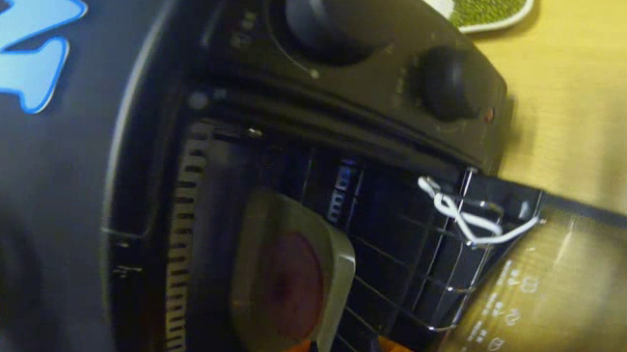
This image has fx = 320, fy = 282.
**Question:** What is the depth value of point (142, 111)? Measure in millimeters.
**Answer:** It's about 71 mm away.

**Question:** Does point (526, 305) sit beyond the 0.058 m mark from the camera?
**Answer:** yep

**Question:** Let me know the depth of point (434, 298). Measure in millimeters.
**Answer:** 133 mm.

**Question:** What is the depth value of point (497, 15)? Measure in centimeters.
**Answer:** Roughly 17.0 cm from the viewpoint.

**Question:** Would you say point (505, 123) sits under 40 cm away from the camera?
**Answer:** yep

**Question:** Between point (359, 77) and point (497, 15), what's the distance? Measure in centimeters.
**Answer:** Roughly 17.1 cm in a straight line.

